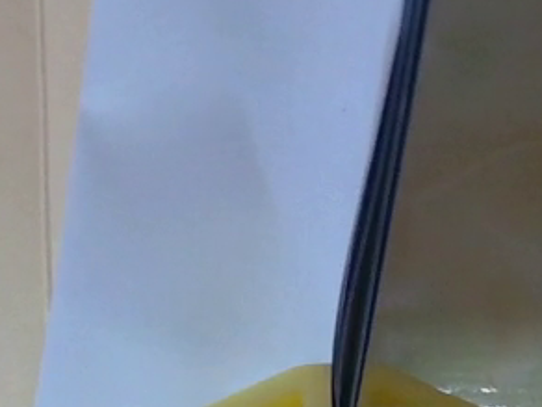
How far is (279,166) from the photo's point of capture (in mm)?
111

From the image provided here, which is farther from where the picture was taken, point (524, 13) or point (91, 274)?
point (91, 274)

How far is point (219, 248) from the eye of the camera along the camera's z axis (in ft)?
0.386

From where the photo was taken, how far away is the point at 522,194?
105 mm

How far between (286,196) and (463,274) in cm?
2.9

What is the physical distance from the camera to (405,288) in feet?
0.372

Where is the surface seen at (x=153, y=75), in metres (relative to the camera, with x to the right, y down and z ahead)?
(-0.018, -0.020, 0.113)

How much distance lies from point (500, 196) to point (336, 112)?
27 millimetres

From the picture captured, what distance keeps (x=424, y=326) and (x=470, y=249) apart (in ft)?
0.047

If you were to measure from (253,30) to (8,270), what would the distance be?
0.063 meters

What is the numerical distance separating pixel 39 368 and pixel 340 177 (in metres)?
0.067

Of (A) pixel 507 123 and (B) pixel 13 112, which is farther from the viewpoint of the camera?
(B) pixel 13 112

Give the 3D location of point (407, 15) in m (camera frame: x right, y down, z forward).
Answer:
(0.020, -0.027, 0.101)

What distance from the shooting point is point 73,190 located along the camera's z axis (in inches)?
4.86

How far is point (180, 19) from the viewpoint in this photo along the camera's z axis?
0.358 feet

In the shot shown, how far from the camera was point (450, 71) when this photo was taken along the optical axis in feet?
0.337

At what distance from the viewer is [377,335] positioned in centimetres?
11.7

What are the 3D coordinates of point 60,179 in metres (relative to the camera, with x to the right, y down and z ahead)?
(-0.035, -0.004, 0.125)

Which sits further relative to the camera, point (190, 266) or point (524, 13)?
point (190, 266)

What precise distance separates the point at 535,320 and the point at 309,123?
0.045m

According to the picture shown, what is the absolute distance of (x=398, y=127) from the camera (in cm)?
10.7
